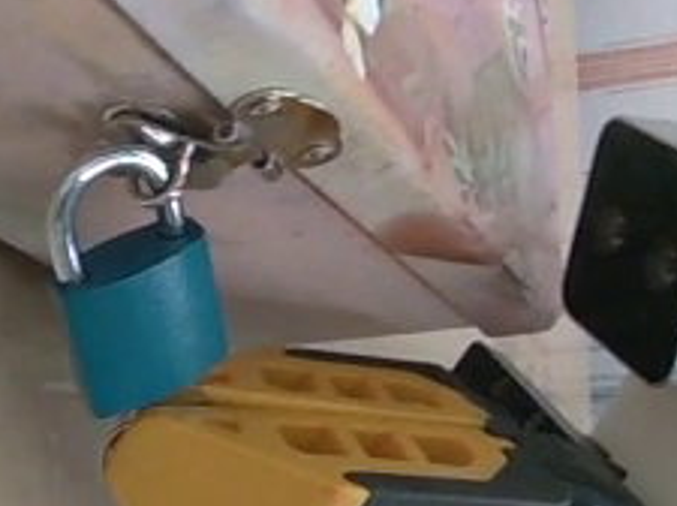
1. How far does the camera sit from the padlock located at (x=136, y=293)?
Estimated at 17.2 cm.
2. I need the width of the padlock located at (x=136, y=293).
The padlock located at (x=136, y=293): about 2.3 cm.
